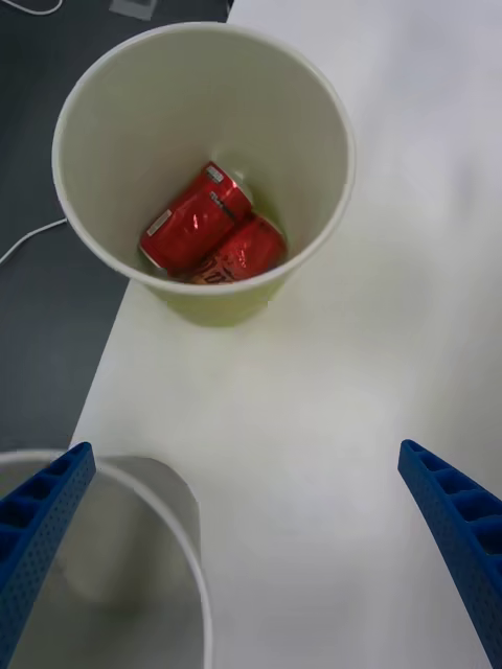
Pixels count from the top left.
(1) Estimate the distance between the camera and the point at (254, 209).
Solution: 0.484 m
(2) Let me know the depth of the point at (78, 530).
Solution: 0.442 m
(3) From this vantage point, how far off is the point at (133, 508)?
Solution: 0.450 m
